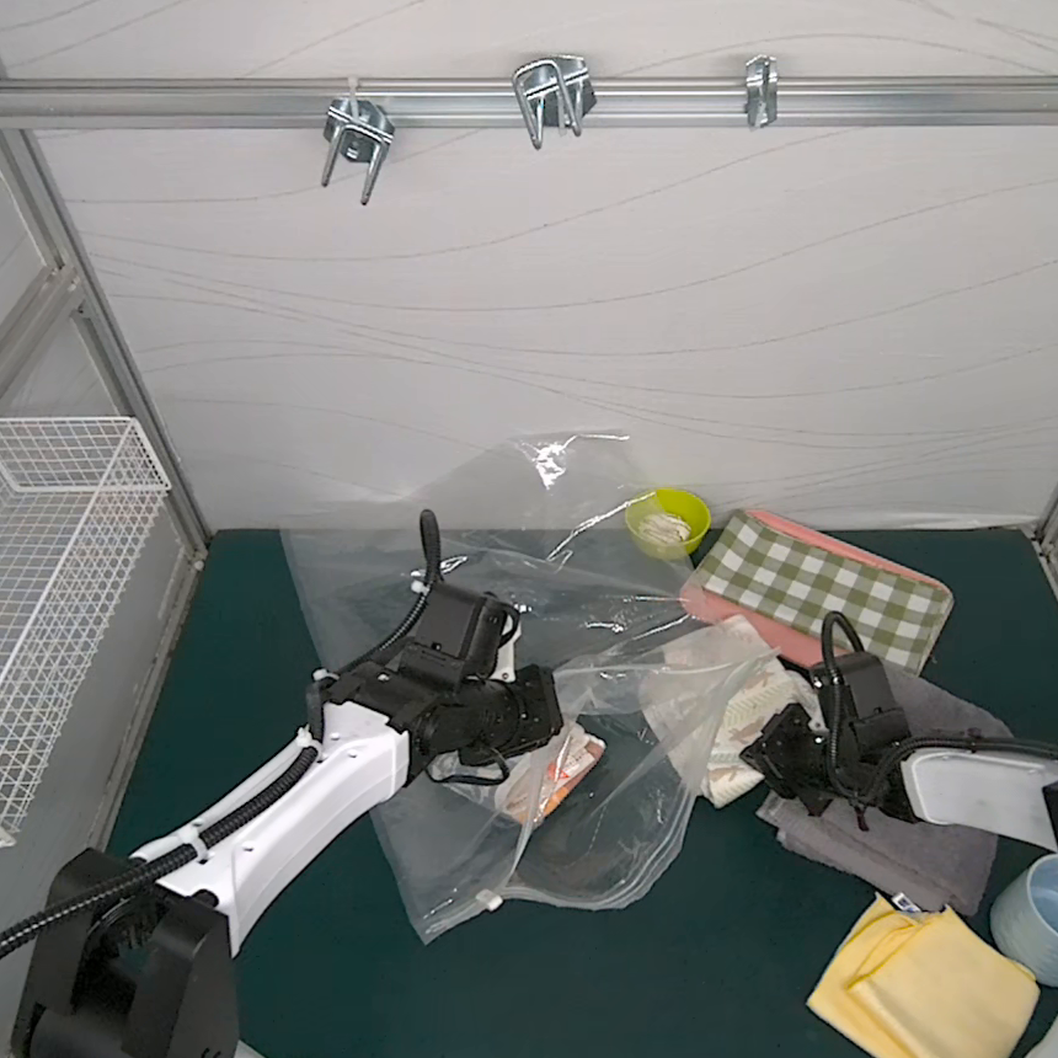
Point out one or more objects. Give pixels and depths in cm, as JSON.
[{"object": "yellow folded towel", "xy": [934, 997], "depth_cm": 84.0}, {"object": "small metal bracket", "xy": [760, 91], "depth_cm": 80.1}, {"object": "metal u-bolt hook", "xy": [550, 92], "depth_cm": 78.7}, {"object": "small green bowl", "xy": [667, 522], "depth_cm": 121.2}, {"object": "metal u-bolt clamp", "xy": [356, 127], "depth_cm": 80.2}]
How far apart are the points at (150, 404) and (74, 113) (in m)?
0.358
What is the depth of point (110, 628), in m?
0.727
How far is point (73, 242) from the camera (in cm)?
93.0
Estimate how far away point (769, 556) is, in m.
1.210
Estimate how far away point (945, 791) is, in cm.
67.3
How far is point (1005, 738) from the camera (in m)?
0.994
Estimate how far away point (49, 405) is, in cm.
96.1
